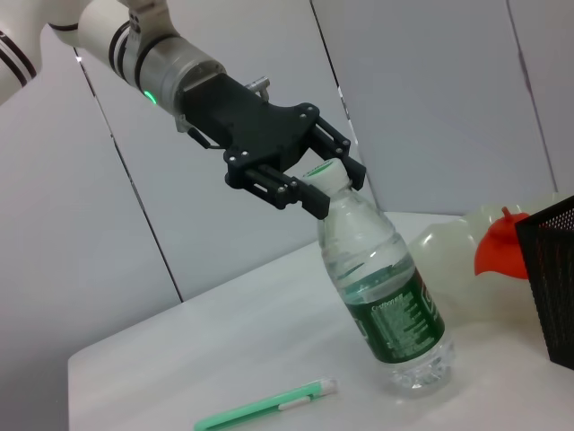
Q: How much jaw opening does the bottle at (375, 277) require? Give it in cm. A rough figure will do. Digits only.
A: 6
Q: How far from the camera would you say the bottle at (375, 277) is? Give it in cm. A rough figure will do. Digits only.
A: 39
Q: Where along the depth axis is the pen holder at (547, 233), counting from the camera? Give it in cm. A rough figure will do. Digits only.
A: 36
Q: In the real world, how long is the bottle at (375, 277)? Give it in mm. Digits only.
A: 185
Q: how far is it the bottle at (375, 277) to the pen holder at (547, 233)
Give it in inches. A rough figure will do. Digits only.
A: 5
